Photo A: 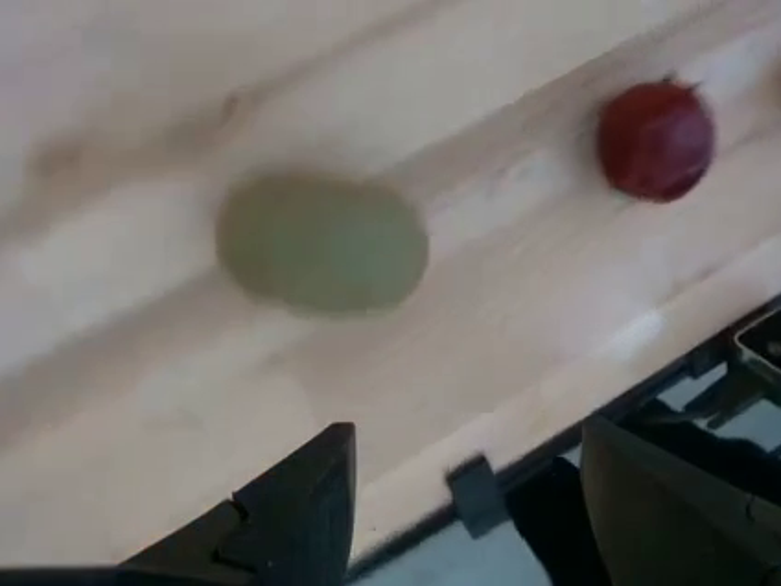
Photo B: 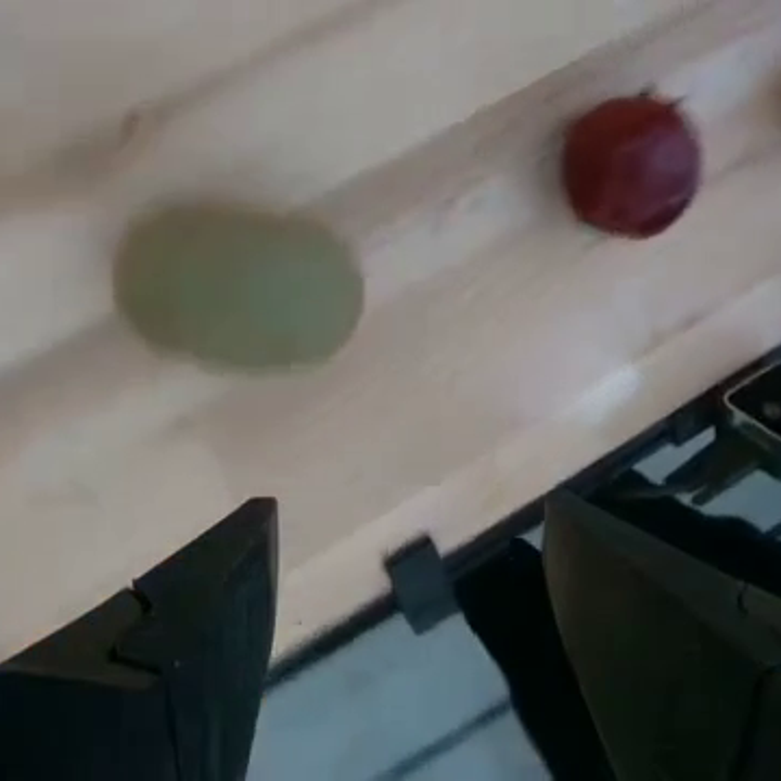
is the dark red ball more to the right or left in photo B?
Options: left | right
right
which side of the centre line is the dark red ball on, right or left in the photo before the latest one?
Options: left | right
right
